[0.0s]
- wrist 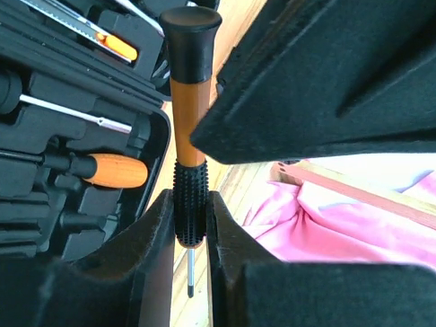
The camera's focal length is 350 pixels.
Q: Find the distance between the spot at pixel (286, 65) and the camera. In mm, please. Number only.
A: 72
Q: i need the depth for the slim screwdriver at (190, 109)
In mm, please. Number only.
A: 100
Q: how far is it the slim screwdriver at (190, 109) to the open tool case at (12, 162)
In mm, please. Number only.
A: 157
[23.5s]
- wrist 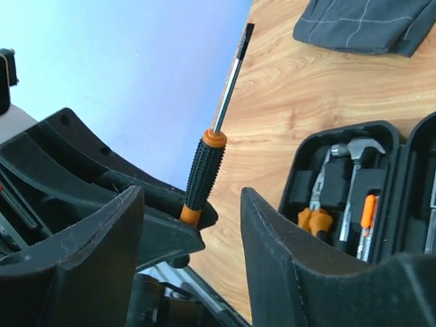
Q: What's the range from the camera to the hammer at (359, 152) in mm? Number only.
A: 353
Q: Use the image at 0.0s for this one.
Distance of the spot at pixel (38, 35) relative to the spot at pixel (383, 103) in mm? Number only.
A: 184
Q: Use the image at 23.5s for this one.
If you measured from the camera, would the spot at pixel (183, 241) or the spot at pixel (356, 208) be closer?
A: spot at pixel (183, 241)
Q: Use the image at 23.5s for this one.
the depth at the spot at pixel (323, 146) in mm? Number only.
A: 415
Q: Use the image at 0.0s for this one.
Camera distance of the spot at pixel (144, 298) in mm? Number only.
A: 67
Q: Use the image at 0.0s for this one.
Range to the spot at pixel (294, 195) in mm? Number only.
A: 682
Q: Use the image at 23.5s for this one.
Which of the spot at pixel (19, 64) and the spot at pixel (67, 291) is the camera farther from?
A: spot at pixel (19, 64)
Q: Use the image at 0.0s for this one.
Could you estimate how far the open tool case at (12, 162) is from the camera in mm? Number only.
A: 205
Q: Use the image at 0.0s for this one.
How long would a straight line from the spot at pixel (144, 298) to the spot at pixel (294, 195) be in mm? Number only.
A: 637
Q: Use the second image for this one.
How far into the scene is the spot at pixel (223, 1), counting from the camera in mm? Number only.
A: 873
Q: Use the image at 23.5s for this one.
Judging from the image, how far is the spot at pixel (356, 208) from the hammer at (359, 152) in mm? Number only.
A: 59
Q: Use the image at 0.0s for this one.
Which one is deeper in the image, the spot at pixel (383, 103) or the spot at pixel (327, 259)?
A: spot at pixel (327, 259)
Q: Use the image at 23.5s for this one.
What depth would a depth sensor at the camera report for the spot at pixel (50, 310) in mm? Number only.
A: 62
